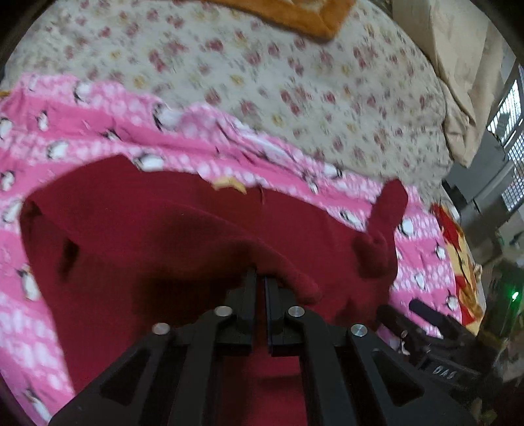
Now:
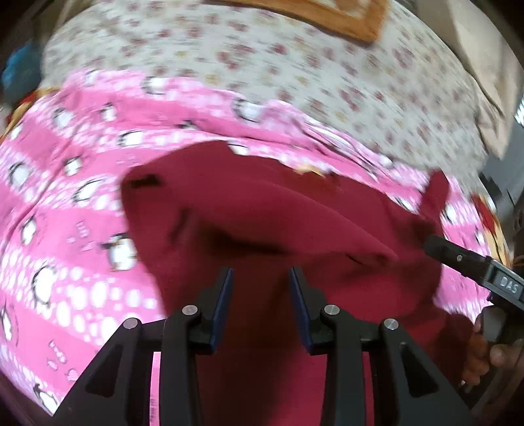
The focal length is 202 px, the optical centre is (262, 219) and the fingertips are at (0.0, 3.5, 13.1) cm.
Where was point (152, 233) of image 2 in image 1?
[46, 265]
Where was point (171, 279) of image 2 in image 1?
[64, 312]
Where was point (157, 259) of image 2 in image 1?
[52, 292]
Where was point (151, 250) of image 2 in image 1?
[46, 283]
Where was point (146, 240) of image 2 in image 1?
[41, 274]
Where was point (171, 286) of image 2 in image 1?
[64, 320]
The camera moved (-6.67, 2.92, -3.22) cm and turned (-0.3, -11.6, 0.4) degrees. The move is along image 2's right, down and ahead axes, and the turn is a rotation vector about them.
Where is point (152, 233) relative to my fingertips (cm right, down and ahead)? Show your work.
In image 1: (46, 265)
Lens distortion: too large to triangulate
Estimated depth ~ 15.7 cm
Right of the camera ~ -9.6 cm
Down from the camera ~ 1.2 cm
Offset = (right, down, depth) - fingertips = (-9.6, 1.2, 15.7) - (0.0, 3.5, 13.1) = (-9.6, -2.3, 2.6) cm
Is that point where the fingertips would close? no
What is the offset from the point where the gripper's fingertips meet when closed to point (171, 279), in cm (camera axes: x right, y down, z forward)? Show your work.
In image 1: (64, 312)
Lens distortion: too large to triangulate
Estimated depth ~ 15.0 cm
Right of the camera ~ -7.5 cm
Down from the camera ~ 4.9 cm
Offset = (right, down, depth) - fingertips = (-7.5, 4.9, 15.0) - (0.0, 3.5, 13.1) = (-7.5, 1.4, 1.9) cm
Is that point where the fingertips would close? no
